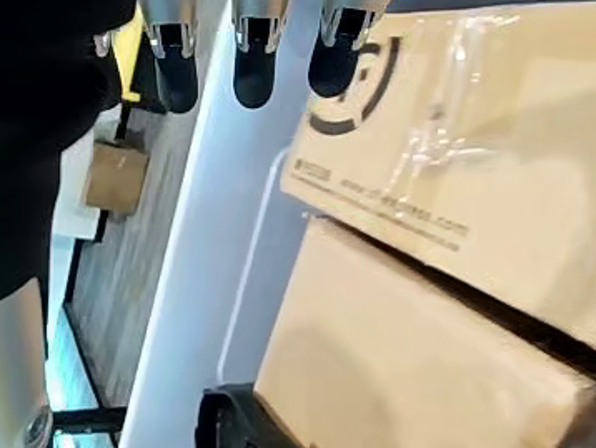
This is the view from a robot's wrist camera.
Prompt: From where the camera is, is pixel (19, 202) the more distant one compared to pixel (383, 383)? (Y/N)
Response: N.

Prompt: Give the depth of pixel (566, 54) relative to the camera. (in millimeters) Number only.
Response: 250

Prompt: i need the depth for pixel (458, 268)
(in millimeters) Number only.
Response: 288

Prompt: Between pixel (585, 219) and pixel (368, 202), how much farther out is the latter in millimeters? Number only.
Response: 97

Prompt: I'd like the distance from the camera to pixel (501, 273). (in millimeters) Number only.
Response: 270

